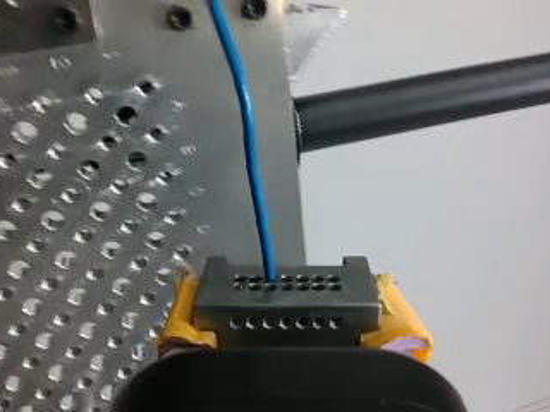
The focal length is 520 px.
| farther from camera (pixel (x=200, y=23) vs pixel (x=538, y=323)) | pixel (x=538, y=323) |
| depth at pixel (x=244, y=50) | 22.0 cm |
| pixel (x=112, y=194) range from camera | 22.8 cm |
| camera-to-pixel (x=117, y=294) distance | 24.6 cm |
| pixel (x=220, y=311) distance to camera | 11.2 cm |
| depth at pixel (x=365, y=220) | 107.6 cm |
| pixel (x=112, y=194) distance from pixel (x=220, y=311) | 13.3 cm |
